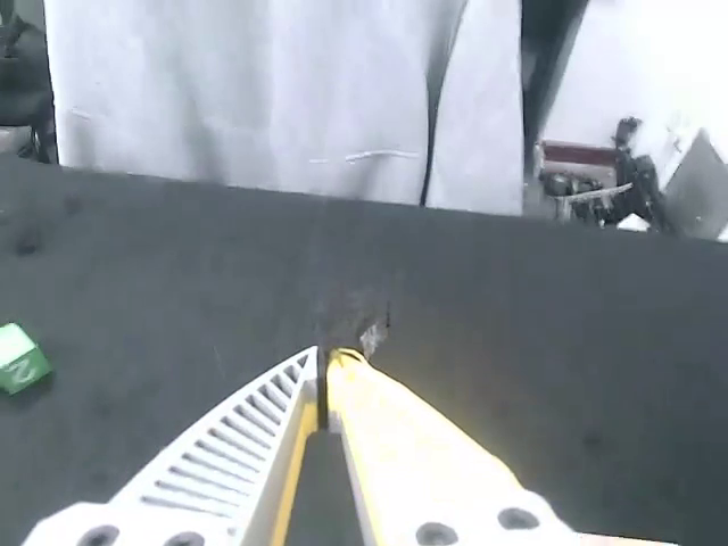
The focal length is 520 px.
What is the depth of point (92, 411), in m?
0.362
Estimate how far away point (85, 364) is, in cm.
39.1
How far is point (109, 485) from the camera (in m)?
0.323
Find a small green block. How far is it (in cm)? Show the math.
Pixel: (21, 362)
Opposite edges: (26, 331), (26, 387)
Size in the image = 387 - 331 = 56 px
True size ≈ 4.1 cm
Depth = focal length · true size / size in the image = 520 · 4.1 / 56 = 38.1 cm
